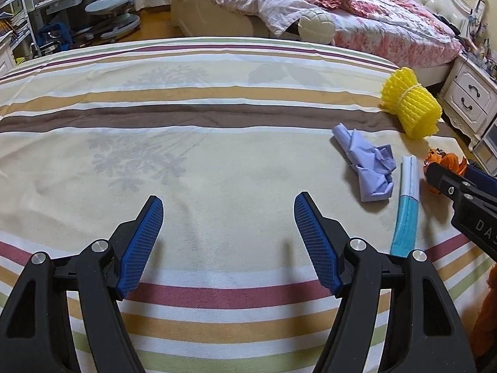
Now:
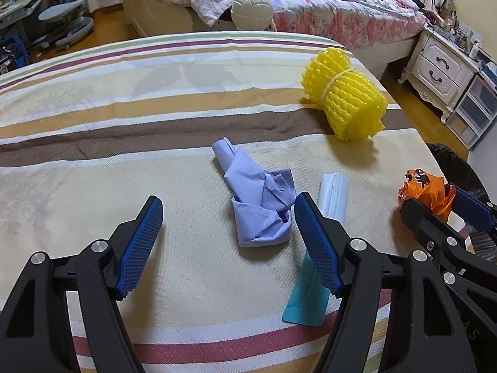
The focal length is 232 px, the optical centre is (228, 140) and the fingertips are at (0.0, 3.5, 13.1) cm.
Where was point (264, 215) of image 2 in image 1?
[377, 177]
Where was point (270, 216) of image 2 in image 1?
[381, 178]
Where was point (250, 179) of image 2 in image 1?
[365, 152]
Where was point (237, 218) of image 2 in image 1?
[361, 178]
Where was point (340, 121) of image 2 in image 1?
[412, 121]
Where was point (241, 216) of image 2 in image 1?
[364, 177]
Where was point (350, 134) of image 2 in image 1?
[416, 132]
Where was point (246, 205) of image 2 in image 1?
[367, 169]
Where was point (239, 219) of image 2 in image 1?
[363, 179]
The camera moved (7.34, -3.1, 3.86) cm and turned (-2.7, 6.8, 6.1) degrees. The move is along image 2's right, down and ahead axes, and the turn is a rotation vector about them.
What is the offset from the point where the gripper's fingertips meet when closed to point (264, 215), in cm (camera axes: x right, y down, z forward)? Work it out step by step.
Same point in image 1: (377, 177)
Lens distortion: too large to triangulate
Depth: about 11.4 cm
Right of the camera: about 1.9 cm
Down from the camera: about 3.8 cm
From the fingertips = (right, down, depth) - fingertips = (1.9, 3.8, 11.4) - (0.0, 3.5, 13.1) = (1.9, 0.3, -1.7) cm
If I closed now, would that point be between the fingertips? yes
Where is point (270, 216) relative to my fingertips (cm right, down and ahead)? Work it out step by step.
Same point in image 1: (381, 178)
Lens distortion: too large to triangulate
Depth: about 11.4 cm
Right of the camera: about 2.2 cm
Down from the camera: about 3.9 cm
From the fingertips = (right, down, depth) - fingertips = (2.2, 3.9, 11.4) - (0.0, 3.5, 13.1) = (2.2, 0.4, -1.7) cm
If I closed now, would that point be between the fingertips? maybe
